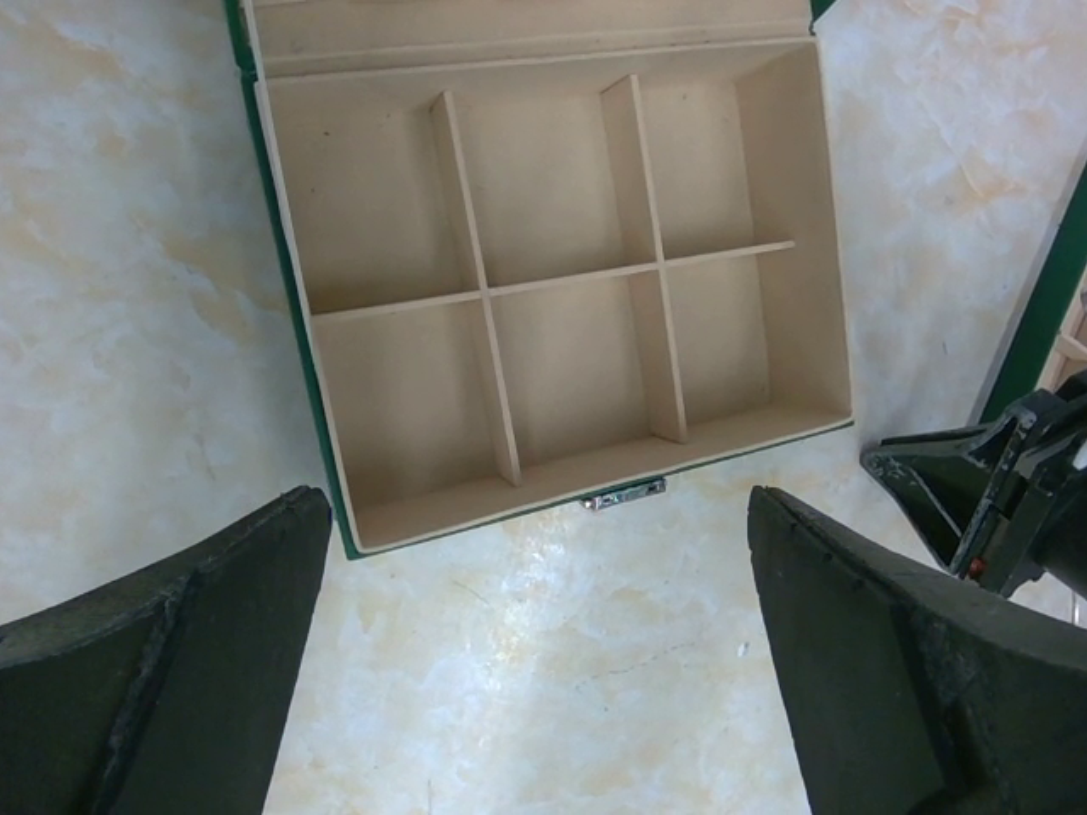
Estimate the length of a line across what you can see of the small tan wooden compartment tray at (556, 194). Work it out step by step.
True size ~ 22.9 cm
Edges: (297, 280), (829, 188)
Size in pixels = sqrt((829 - 297)**2 + (280 - 188)**2) = 540 px
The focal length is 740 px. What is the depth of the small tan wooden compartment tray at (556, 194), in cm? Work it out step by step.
Depth = focal length * true size / size in pixels = 740 * 22.9 / 540 = 31.4 cm
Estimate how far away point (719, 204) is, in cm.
35.7
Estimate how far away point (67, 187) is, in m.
0.274
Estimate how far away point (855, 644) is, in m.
0.099
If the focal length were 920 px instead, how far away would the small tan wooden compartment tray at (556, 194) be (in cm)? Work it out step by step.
Depth = focal length * true size / size in pixels = 920 * 22.9 / 540 = 39.0 cm
